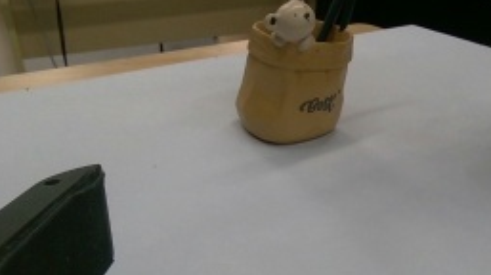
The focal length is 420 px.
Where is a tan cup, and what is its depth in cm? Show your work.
Location: (293, 86)
Endpoints: (245, 76), (343, 92)
Apparent span = √((343 - 245)² + (92 - 76)²) = 99 px
Physical span ≈ 7.5 cm
Distance = focal length · physical span / apparent span = 420 · 7.5 / 99 = 31.8 cm
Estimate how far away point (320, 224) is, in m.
0.243
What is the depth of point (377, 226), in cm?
24.6
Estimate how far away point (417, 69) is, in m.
0.501
